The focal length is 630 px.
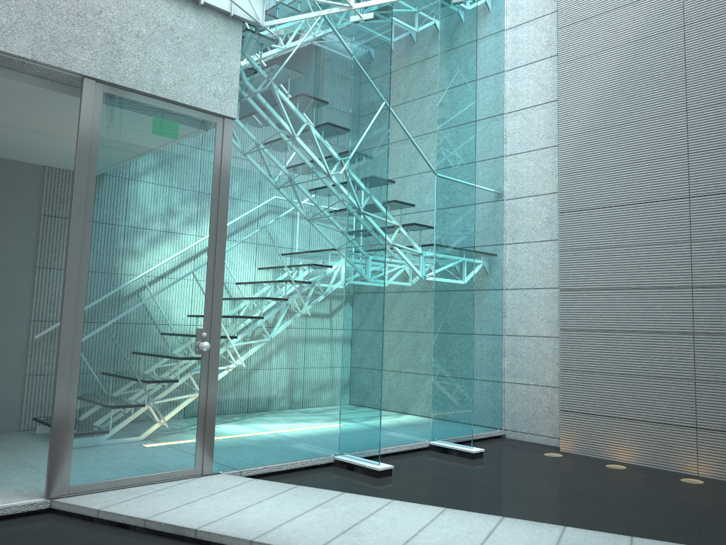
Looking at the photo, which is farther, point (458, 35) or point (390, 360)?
point (458, 35)

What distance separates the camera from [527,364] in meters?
5.32

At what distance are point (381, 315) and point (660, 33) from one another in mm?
2949

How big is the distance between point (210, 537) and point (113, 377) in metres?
1.05

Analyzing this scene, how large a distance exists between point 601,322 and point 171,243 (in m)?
3.16

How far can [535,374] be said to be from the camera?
17.3 ft

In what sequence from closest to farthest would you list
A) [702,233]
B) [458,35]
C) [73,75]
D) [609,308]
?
[73,75], [702,233], [609,308], [458,35]

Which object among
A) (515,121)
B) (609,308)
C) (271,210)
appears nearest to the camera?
(271,210)

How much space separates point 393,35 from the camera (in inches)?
189

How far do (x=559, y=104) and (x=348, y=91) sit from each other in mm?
1872

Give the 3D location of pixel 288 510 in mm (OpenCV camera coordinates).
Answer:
(-341, 1184, 2865)

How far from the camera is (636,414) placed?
4.46 meters

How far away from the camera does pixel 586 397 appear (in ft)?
15.5

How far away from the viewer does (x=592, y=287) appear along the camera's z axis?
188 inches

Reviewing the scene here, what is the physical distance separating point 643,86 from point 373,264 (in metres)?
2.47

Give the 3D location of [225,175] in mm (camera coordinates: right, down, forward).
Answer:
(-808, -439, 3682)

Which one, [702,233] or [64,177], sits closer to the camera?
[702,233]

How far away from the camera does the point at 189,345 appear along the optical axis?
347 cm

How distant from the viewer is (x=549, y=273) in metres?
5.27

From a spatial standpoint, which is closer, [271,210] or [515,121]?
[271,210]

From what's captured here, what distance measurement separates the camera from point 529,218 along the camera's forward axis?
546cm

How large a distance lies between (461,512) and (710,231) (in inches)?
104

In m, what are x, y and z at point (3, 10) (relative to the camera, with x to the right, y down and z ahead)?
(-1.66, -1.11, 2.90)
